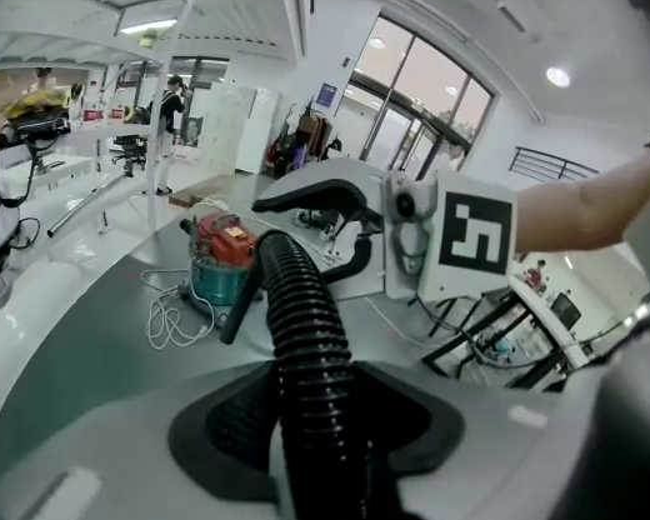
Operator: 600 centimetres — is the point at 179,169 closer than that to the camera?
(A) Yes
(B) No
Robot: A
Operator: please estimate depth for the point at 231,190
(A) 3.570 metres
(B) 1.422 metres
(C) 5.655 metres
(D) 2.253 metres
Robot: D
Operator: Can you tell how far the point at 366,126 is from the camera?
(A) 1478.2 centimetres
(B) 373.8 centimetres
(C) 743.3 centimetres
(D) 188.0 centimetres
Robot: B
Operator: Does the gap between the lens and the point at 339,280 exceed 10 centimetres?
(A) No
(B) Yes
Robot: B
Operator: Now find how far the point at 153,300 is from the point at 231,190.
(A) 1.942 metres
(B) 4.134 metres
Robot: A
